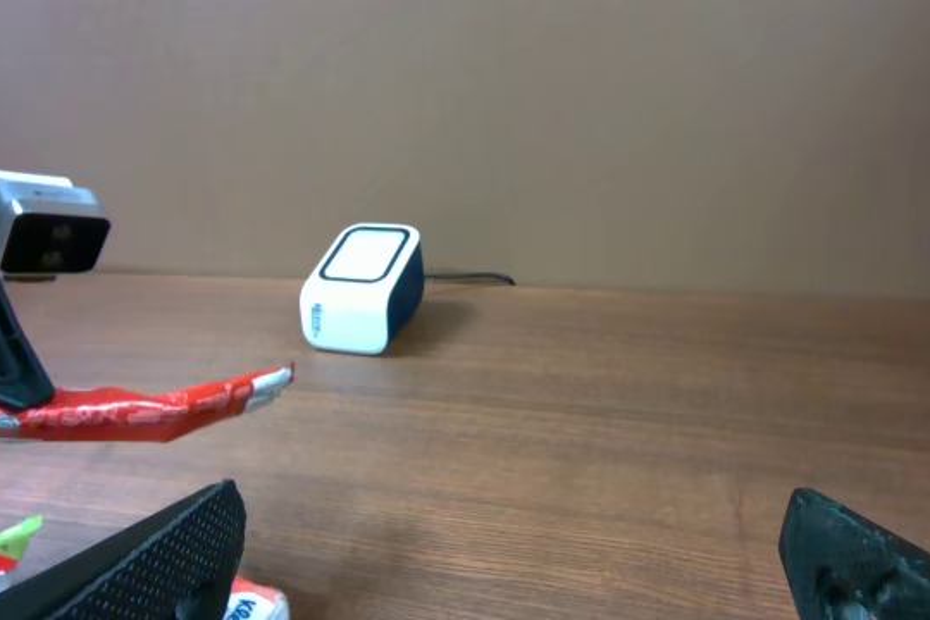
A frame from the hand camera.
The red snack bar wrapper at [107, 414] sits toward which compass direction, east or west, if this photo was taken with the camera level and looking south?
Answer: east
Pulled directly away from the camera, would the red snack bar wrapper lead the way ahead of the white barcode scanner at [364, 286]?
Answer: no
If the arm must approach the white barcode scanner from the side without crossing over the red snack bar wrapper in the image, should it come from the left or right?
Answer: right
